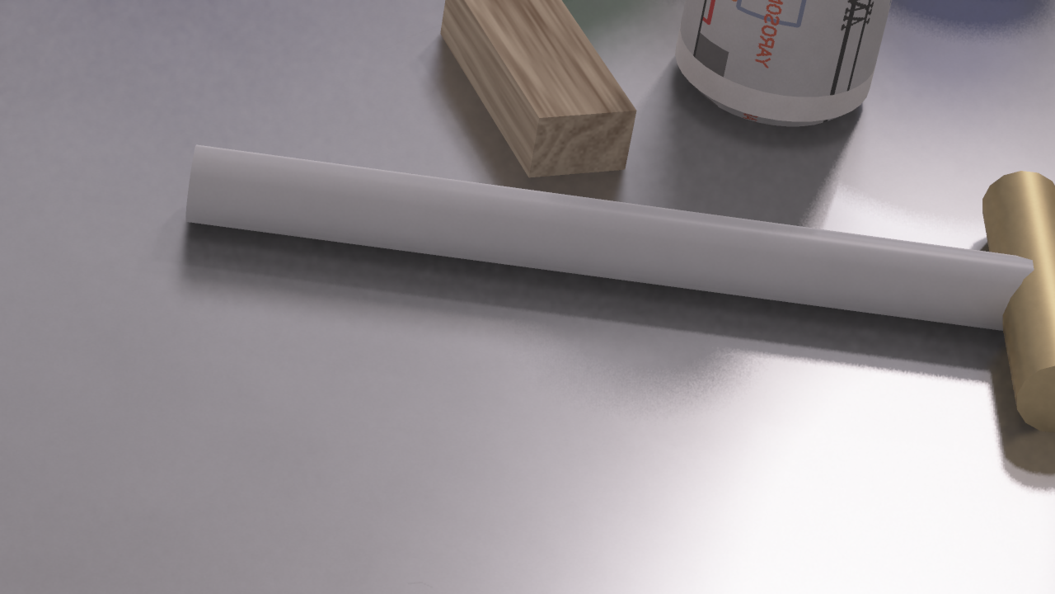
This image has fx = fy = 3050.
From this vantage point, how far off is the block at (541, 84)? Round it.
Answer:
104 cm
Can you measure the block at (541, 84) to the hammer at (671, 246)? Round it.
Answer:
9 cm
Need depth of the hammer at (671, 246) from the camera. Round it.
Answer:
98 cm
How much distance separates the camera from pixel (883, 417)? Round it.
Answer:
96 cm
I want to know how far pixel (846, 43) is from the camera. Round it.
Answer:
107 cm
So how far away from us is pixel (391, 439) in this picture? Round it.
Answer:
91 cm
